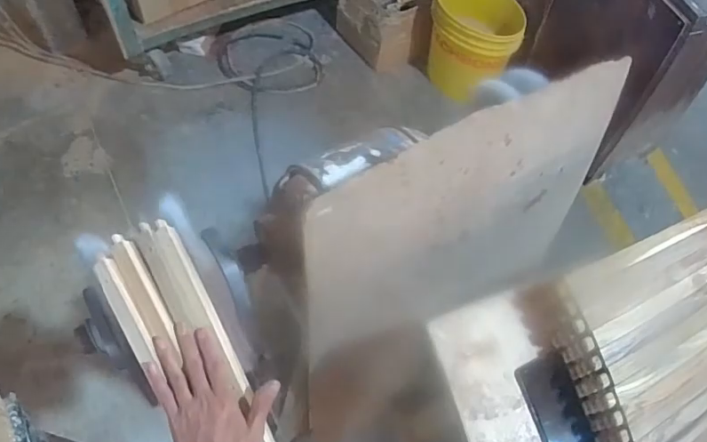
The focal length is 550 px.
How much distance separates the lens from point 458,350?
2.317 feet

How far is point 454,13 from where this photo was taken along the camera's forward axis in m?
1.885

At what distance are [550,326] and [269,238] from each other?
421 millimetres

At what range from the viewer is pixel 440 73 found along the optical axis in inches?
79.39

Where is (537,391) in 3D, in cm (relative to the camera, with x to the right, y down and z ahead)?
(26.8, 21.3, 70.7)

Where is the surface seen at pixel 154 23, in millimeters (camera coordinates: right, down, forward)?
(-642, -724, 1770)

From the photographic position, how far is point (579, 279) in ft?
2.261

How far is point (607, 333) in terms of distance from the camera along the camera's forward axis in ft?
2.230

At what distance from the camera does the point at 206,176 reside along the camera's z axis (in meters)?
1.776

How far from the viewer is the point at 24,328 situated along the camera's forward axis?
142.0 cm

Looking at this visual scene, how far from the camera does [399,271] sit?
2.620 ft

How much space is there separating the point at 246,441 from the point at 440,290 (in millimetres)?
519

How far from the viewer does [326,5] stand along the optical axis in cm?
225.7

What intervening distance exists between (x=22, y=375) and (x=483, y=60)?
1.886 m

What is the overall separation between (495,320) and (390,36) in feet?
4.871

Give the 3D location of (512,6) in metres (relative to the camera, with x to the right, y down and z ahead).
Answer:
(0.639, -0.790, 1.876)

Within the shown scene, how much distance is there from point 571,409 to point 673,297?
239 millimetres
